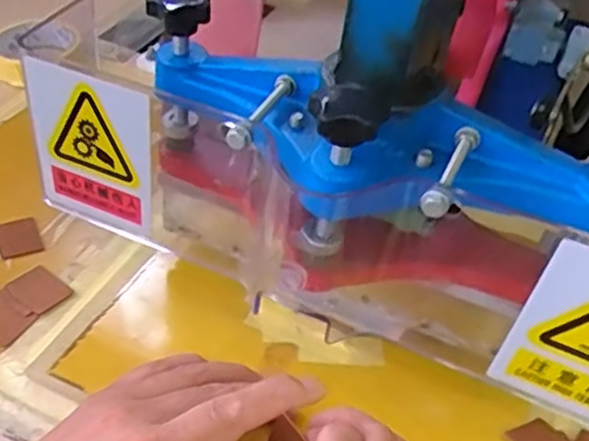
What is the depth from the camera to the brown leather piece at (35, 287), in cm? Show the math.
Edges: (18, 303), (58, 277)
Actual size across the view ≈ 3.4 cm
Apparent size = √((58 − 18)² + (303 − 277)²) = 48 px
Focal length ≈ 680 px
Distance from the camera = focal length × actual size / apparent size = 680 × 3.4 / 48 = 48.2 cm
